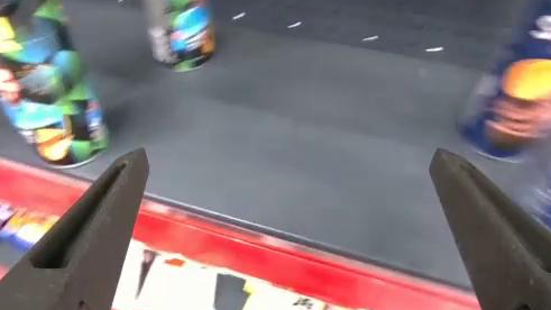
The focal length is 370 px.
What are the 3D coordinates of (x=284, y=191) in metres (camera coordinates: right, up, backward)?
(0.007, -0.031, -0.311)

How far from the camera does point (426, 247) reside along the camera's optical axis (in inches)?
11.04

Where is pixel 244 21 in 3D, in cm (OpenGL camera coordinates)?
(-4.1, 17.0, -48.3)

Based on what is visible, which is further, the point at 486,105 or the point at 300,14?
the point at 300,14

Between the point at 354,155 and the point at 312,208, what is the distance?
0.07 m

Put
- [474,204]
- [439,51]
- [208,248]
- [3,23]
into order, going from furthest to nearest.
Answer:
[439,51] > [208,248] > [3,23] > [474,204]

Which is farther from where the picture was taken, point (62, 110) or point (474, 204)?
point (62, 110)

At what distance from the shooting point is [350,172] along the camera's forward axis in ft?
1.08

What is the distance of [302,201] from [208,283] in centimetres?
40.7

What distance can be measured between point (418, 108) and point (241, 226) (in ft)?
0.74

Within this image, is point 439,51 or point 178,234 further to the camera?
point 439,51

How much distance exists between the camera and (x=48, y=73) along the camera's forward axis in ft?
0.82

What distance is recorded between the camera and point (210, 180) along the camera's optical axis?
31.6cm

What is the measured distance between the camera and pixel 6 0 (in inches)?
8.30

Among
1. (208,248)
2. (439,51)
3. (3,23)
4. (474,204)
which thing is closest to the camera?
(474,204)

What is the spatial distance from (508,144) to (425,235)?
0.12 metres

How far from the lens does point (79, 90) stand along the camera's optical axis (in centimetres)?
27.6

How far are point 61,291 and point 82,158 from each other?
277 mm

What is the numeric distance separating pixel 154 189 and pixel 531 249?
27.3 cm

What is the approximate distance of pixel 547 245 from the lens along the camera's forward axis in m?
0.09

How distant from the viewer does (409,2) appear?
1.378 feet

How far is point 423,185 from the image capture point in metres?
0.32

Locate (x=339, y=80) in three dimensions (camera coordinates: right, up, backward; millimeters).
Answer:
(70, 82, -420)
